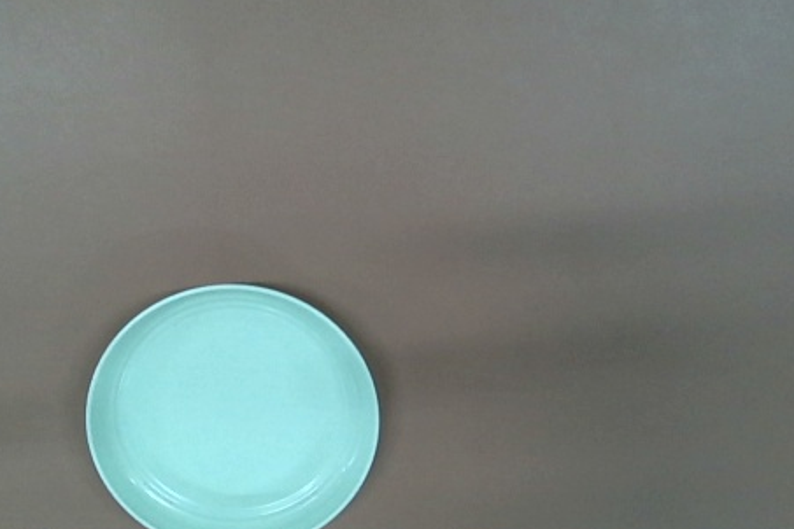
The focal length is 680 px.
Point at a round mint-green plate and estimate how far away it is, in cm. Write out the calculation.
Location: (232, 407)
Edges: (86, 419), (377, 419)
Span in the image = 377 − 86 = 291 px
Actual span ≈ 19.7 cm
Distance = focal length × actual span / span in the image = 680 × 19.7 / 291 = 46.0 cm
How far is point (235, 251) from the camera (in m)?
0.46
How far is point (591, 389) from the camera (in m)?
0.48
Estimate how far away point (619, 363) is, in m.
0.48
